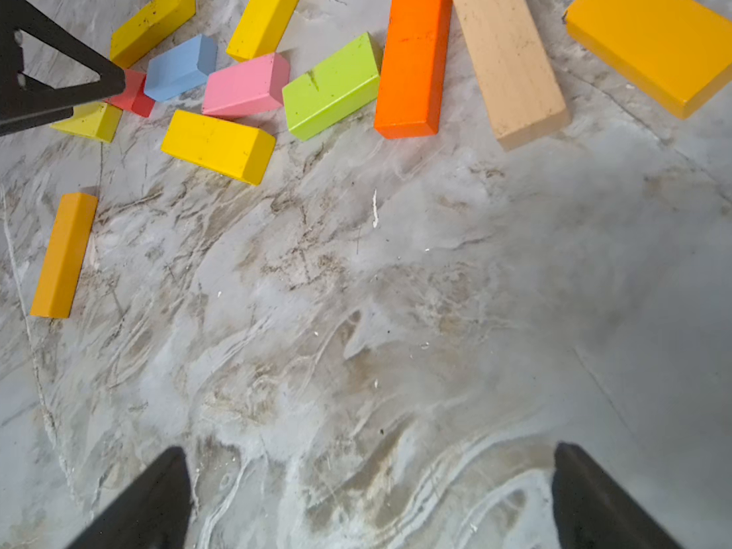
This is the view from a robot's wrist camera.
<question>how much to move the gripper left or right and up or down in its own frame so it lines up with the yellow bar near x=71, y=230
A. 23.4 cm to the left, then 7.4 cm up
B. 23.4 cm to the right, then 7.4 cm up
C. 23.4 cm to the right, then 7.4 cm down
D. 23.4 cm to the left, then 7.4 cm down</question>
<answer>D</answer>
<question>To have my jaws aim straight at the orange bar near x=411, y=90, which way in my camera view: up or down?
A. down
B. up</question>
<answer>B</answer>
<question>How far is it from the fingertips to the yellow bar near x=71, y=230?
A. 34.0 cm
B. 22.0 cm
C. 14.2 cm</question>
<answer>A</answer>
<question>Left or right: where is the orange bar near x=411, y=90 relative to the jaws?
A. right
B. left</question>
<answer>A</answer>
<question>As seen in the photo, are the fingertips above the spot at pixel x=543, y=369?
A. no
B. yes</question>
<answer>A</answer>
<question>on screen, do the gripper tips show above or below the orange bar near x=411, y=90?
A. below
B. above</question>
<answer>A</answer>
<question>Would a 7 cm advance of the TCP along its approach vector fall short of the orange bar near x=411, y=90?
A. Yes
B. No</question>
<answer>A</answer>
